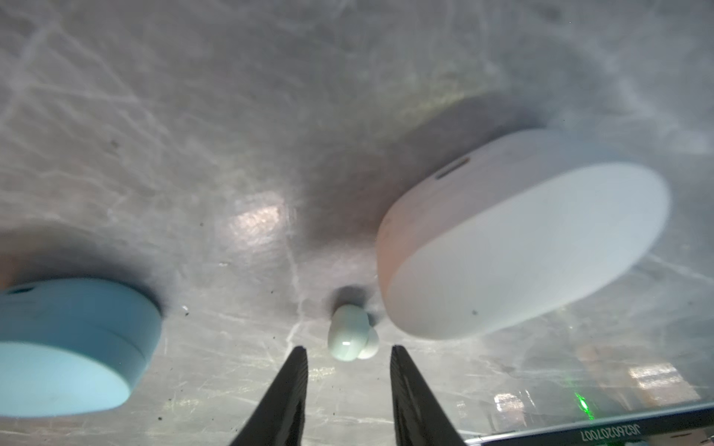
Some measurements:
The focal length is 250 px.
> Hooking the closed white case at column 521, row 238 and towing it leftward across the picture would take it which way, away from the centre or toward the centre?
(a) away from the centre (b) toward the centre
(b)
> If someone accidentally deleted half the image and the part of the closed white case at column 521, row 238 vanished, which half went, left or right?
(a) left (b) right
(b)
